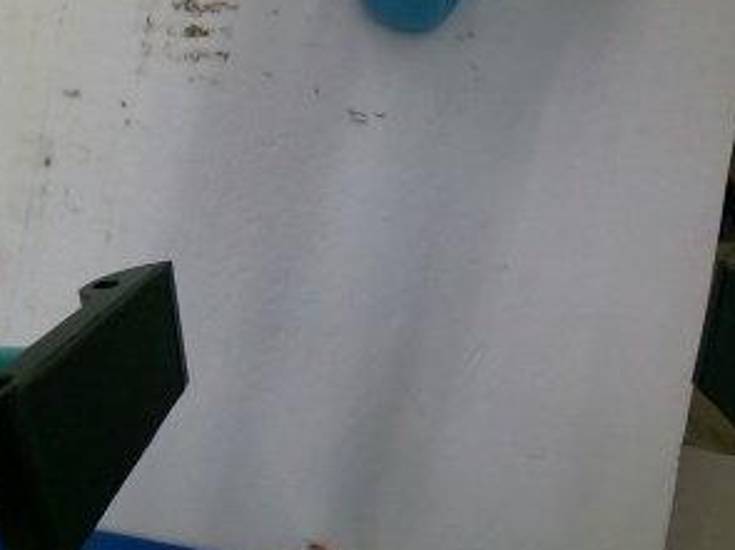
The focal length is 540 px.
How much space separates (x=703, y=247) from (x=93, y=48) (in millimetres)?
280

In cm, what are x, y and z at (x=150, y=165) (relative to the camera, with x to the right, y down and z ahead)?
(-9.4, -4.8, 23.9)

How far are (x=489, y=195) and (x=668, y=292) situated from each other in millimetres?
88

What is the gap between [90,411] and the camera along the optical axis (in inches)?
2.87

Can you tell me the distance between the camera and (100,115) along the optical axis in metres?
0.240

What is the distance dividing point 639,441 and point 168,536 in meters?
0.207

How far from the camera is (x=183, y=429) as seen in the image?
237 mm

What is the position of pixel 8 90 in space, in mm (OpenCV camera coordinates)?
(-158, -81, 243)

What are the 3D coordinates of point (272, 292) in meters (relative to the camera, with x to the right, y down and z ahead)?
(-0.040, 0.007, 0.236)

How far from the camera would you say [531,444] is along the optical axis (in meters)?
0.230

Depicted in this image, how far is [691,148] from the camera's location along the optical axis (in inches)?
8.93

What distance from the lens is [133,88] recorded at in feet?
0.786

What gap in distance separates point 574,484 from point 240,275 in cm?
16.9

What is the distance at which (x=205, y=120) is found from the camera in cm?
23.8

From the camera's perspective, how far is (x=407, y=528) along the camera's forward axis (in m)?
0.232

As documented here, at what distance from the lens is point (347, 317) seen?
23.4 cm

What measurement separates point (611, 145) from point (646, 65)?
0.038m

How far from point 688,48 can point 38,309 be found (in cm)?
30.6
